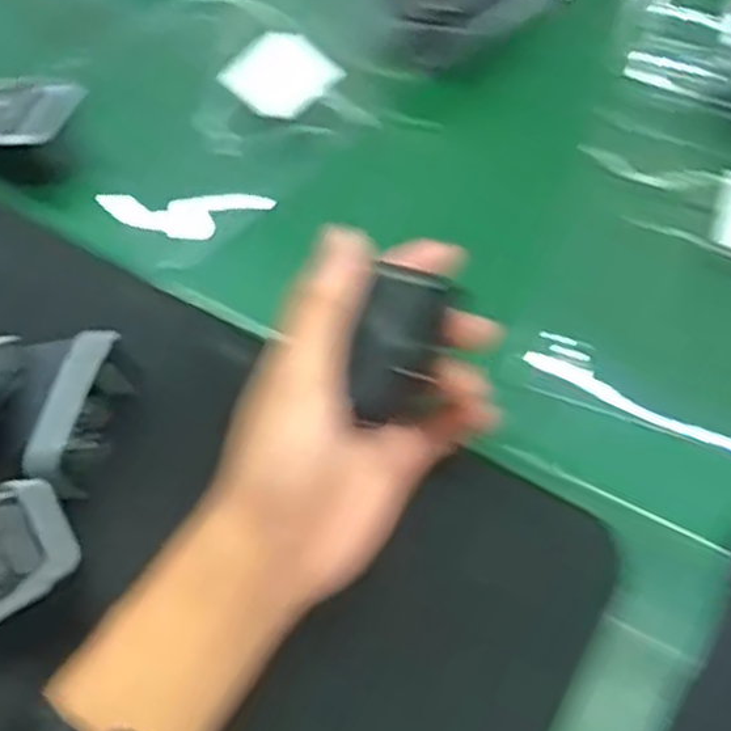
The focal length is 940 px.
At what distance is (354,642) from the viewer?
392 millimetres

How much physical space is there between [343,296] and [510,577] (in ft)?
0.466

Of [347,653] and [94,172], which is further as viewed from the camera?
[94,172]

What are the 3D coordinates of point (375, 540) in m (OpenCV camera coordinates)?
(0.003, 0.073, 0.391)

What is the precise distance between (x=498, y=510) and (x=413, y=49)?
10.81 inches

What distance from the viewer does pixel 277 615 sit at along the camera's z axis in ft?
1.170

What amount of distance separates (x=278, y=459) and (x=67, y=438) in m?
0.099

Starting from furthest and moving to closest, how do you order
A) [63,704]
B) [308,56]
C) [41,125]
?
[308,56] > [41,125] > [63,704]

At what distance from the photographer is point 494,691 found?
39.3 cm

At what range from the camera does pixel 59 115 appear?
47.0 cm

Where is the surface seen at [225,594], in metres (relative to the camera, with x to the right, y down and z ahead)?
(-0.052, 0.085, 0.344)

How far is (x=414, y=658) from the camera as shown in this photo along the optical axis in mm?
392

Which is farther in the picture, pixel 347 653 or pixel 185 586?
pixel 347 653

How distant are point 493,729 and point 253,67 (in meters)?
0.350

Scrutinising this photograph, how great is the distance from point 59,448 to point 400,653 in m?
0.165

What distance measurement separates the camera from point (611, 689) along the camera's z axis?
0.395 m

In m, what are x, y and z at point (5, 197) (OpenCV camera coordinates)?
(-0.201, -0.094, 0.511)

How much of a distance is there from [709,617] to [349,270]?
0.219 m

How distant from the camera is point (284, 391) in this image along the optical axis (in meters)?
0.354

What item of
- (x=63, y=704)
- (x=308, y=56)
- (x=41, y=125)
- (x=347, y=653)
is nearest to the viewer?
(x=63, y=704)

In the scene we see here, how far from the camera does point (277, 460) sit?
1.148 feet

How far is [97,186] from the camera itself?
1.775 feet

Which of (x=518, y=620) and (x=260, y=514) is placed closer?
(x=260, y=514)
